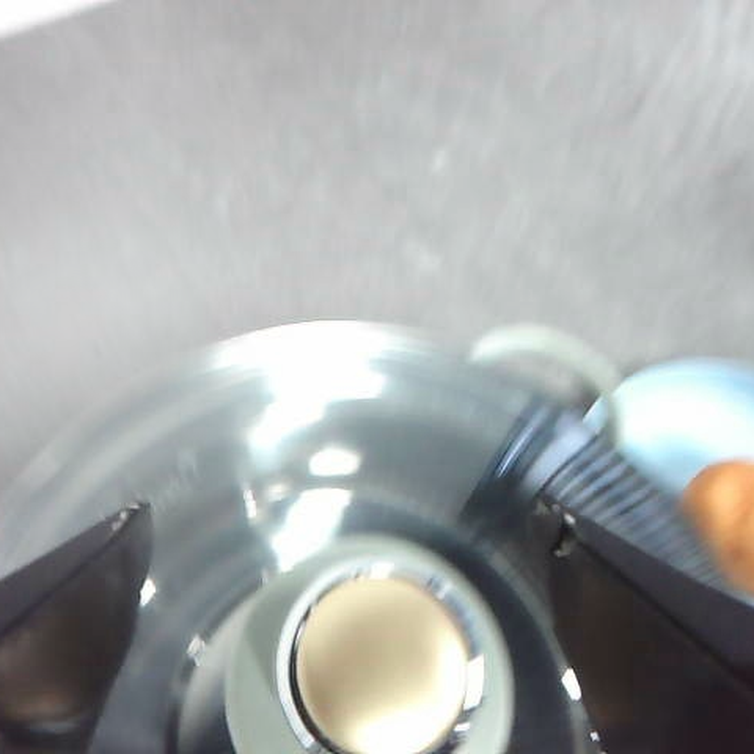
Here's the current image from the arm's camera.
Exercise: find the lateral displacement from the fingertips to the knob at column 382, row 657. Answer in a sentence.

The TCP must translate sideways to align with the knob at column 382, row 657, by 0.9 cm to the right.

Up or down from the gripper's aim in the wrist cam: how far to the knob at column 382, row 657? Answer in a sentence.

Measured in the wrist cam image, the knob at column 382, row 657's vertical distance from the end effector's aim line is 4.3 cm down.

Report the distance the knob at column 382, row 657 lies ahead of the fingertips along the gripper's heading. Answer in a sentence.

The gripper's remaining advance to be level with the knob at column 382, row 657 is 1.3 cm.

